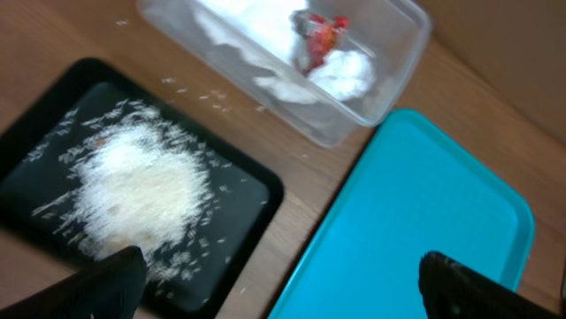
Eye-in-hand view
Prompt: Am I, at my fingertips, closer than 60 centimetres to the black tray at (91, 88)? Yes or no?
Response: Yes.

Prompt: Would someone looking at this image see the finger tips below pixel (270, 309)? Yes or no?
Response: No.

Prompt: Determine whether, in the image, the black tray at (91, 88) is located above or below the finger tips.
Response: Above.

